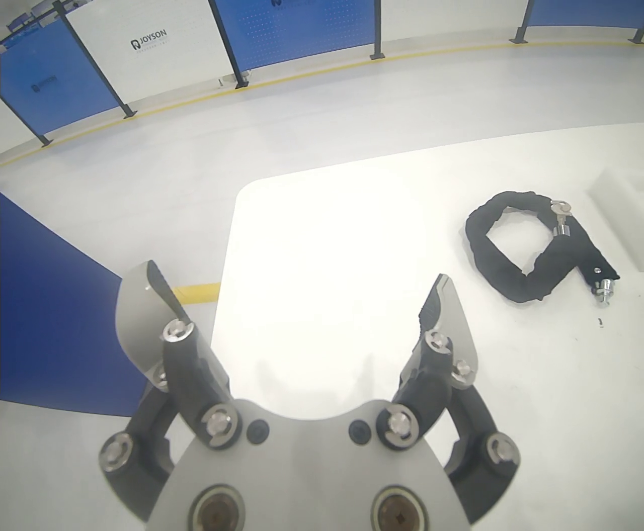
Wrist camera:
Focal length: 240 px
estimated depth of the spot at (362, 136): 171.8 centimetres
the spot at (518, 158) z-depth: 42.3 centimetres
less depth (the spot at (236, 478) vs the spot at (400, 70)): the spot at (236, 478)
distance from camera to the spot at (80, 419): 102.1 centimetres
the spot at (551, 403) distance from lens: 22.0 centimetres
